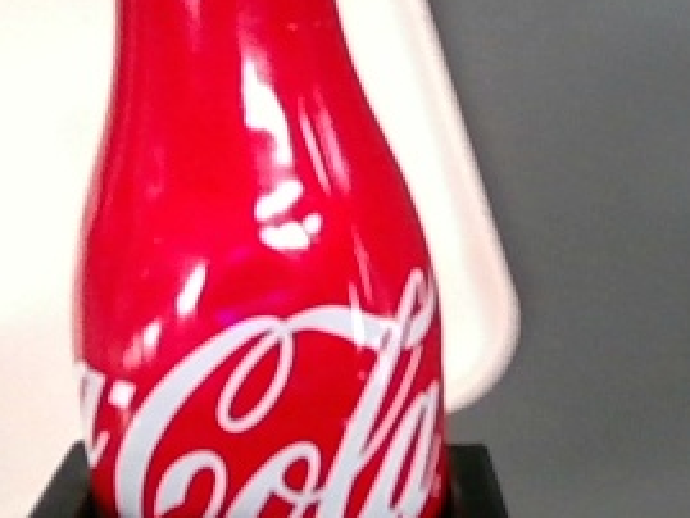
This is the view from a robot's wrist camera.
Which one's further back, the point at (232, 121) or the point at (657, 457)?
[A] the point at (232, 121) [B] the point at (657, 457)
[B] the point at (657, 457)
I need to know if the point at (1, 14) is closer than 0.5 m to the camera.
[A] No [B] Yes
[B] Yes
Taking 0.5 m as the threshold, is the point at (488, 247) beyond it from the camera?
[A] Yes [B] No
[B] No
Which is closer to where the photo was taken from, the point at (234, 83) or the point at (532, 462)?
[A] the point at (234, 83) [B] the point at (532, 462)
[A] the point at (234, 83)
